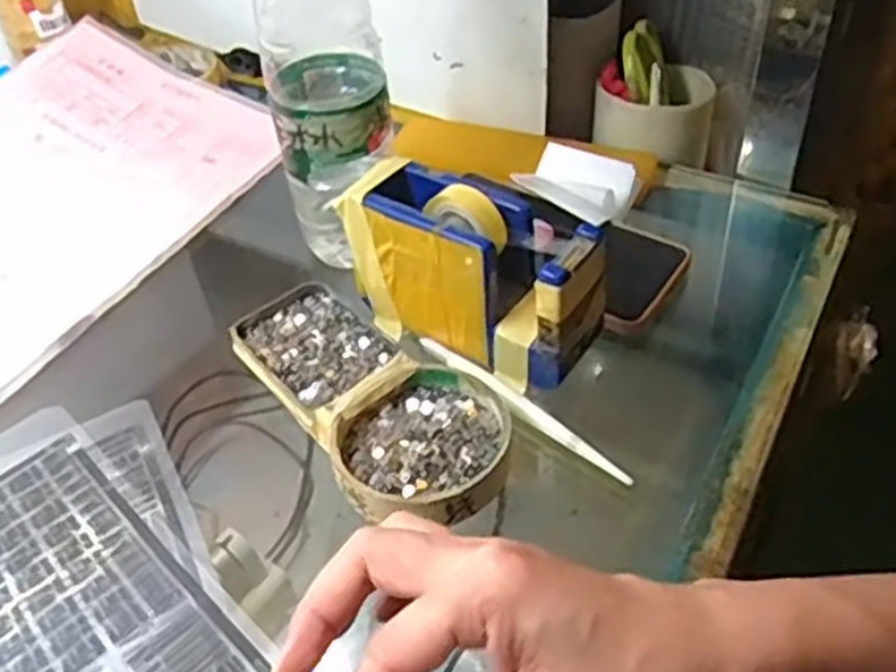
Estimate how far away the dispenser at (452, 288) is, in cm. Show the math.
Edges: (332, 206), (603, 319)
True span: about 15.1 cm
Span in the image = sqrt((603 - 332)^2 + (319 - 206)^2) = 294 px
Focal length: about 850 px
Depth = focal length * true span / span in the image = 850 * 15.1 / 294 = 43.7 cm
